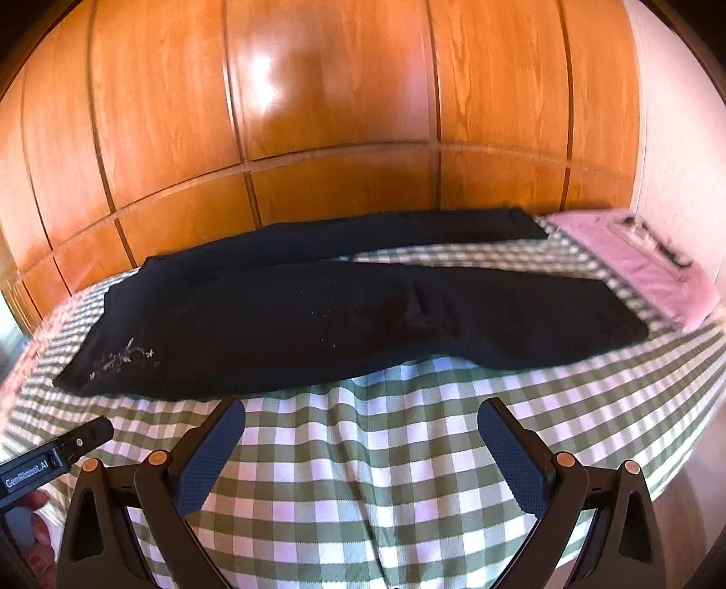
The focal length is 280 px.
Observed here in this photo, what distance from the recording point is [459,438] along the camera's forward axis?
0.172m

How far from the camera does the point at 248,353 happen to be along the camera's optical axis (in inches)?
9.45

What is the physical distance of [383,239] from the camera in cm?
40.3

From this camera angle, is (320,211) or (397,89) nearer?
(397,89)

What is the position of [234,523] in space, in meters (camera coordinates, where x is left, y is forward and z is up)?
(0.081, 0.127, -0.134)

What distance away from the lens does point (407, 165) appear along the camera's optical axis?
0.515m

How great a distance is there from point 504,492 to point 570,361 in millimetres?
147

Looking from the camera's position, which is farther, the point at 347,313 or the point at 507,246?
the point at 507,246

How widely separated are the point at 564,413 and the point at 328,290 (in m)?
0.262

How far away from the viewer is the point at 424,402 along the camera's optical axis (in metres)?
0.199

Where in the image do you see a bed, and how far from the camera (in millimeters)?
[363,476], 155 millimeters

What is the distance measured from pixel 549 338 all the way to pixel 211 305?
1.241 ft

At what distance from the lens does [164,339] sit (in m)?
0.263

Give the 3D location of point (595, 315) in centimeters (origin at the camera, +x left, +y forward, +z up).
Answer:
(-28.4, 25.1, -0.2)

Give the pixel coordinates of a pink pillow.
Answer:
(645,267)

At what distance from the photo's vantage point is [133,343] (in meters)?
0.260

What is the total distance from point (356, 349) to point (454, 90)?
1.815ft

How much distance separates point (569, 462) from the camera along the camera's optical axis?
0.185ft

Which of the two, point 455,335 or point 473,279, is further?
point 473,279
